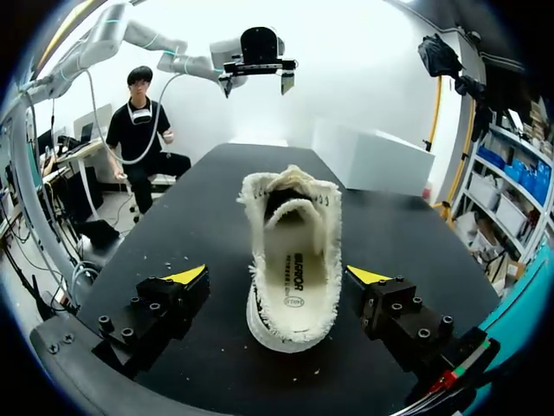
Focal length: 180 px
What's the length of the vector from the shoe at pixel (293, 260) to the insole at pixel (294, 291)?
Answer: 3.7 cm.
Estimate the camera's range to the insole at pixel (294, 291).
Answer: 14.9 cm.
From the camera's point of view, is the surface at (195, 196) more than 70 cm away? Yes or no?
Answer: No.
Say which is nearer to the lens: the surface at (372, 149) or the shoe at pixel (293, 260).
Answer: The shoe at pixel (293, 260).
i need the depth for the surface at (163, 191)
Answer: 169.9 cm.
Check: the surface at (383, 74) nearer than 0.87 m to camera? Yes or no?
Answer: No.
